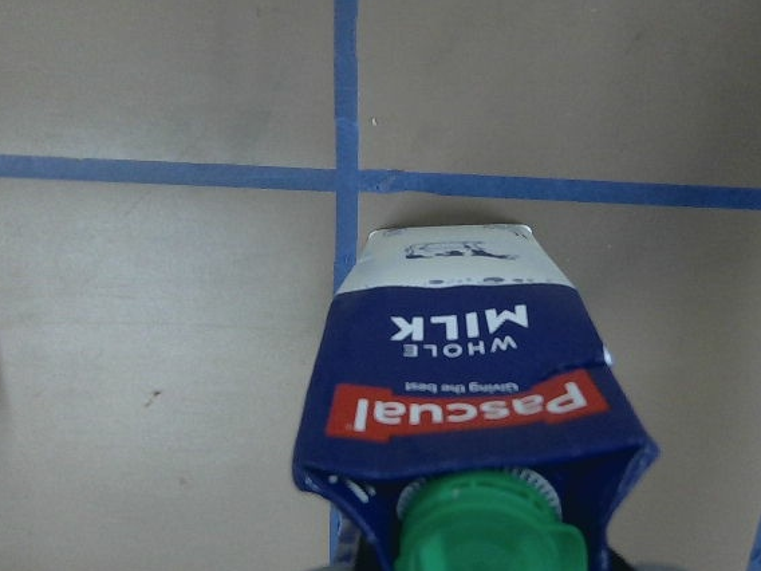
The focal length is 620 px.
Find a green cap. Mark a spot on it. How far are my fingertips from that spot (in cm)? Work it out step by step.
Where the fingertips would meet: pixel (467, 532), depth ≈ 16.0 cm
Green cap: pixel (489, 556), depth ≈ 11.4 cm
Forward = object depth - fingertip depth = 11.4 - 16.0 = -4.6 cm
Right of the fingertips ≈ 0.1 cm
Down from the fingertips ≈ -1.2 cm
Distance = √(forward² + right² + down²) = √((-4.6)² + 0.1² + (-1.2)²) = 4.8 cm
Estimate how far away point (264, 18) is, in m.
0.259
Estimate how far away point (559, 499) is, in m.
0.124
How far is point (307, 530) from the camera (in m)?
0.339
